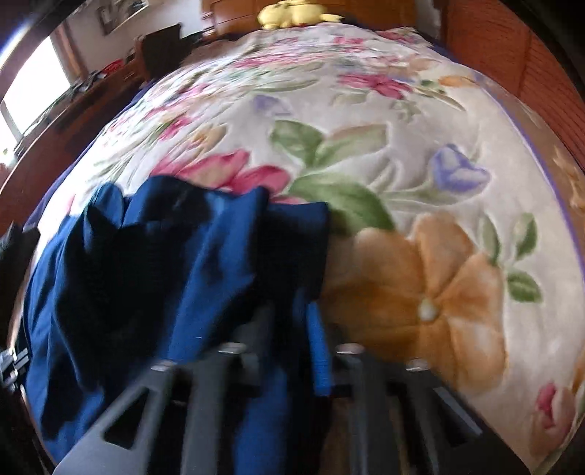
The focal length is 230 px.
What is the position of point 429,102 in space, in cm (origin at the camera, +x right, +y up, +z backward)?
(20.7, 22.1, -23.9)

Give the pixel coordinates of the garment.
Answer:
[164, 292]

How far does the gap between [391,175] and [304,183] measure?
7.6 centimetres

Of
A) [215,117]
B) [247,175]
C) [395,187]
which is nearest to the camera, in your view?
[395,187]

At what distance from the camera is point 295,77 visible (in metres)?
0.325

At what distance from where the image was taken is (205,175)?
0.210 m

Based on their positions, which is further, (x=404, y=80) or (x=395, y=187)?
(x=404, y=80)

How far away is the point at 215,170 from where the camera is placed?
0.210 metres

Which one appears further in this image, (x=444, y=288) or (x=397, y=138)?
(x=397, y=138)

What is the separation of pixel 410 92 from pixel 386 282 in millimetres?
329

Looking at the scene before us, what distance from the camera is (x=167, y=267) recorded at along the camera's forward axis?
13.9cm

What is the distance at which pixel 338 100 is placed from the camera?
255 millimetres

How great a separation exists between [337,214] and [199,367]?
0.442 ft

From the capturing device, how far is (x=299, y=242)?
0.135 metres

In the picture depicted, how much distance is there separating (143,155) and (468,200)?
0.417m

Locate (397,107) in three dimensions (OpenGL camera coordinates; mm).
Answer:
(142, 190, -237)

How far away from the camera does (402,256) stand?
13.6 centimetres

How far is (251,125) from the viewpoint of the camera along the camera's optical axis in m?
0.244
